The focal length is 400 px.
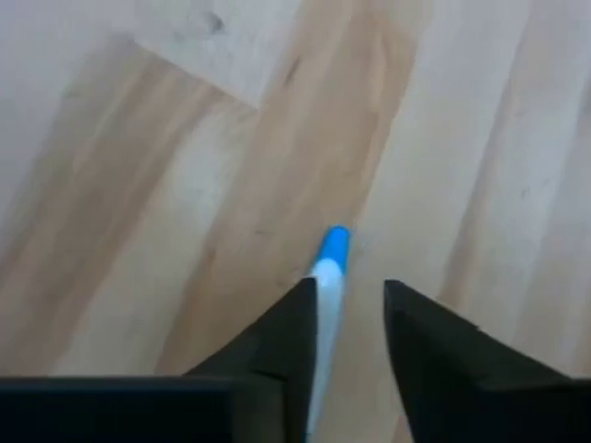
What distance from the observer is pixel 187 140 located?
109mm

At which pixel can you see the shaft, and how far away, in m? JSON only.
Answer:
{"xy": [326, 295], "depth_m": 0.123}

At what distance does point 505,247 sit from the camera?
0.524ft

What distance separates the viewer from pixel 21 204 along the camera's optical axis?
0.312 feet

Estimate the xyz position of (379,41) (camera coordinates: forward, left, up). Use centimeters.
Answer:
(13.1, -2.8, 6.0)

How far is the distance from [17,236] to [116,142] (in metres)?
0.031

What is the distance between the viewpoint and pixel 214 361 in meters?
0.064

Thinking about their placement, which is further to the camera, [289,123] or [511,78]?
[511,78]

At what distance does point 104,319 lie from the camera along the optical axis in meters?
0.103

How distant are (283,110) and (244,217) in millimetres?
34

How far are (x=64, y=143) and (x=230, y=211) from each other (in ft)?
0.143

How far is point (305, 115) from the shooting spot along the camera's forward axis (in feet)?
0.400

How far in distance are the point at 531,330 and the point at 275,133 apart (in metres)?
0.142

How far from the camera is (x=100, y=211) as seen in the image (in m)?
0.101

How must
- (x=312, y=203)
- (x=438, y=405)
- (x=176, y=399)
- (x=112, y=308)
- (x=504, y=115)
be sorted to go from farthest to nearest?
(x=504, y=115), (x=312, y=203), (x=112, y=308), (x=438, y=405), (x=176, y=399)

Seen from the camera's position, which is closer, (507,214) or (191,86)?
(191,86)

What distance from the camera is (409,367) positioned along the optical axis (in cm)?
8.3

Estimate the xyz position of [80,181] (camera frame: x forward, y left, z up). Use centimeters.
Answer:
(9.9, 5.2, 1.0)
